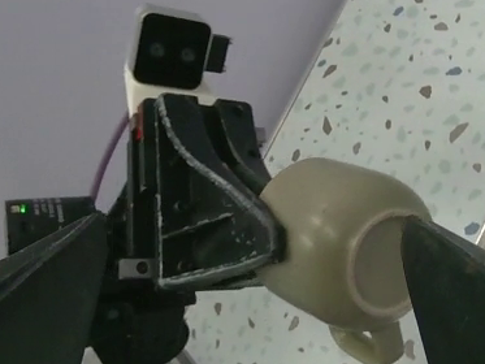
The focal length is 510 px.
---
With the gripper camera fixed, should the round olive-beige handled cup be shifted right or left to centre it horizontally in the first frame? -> left
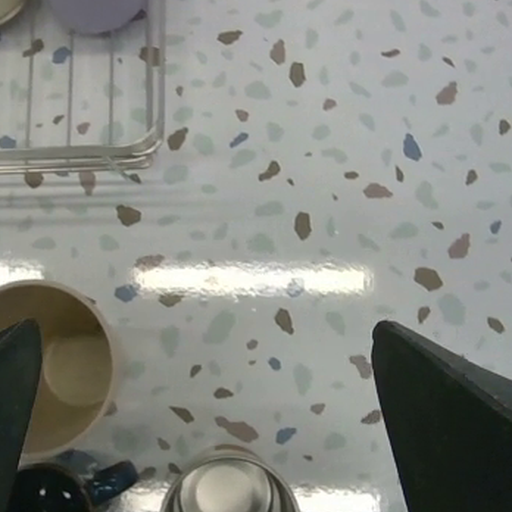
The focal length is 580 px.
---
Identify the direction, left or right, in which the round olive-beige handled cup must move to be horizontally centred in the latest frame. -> right
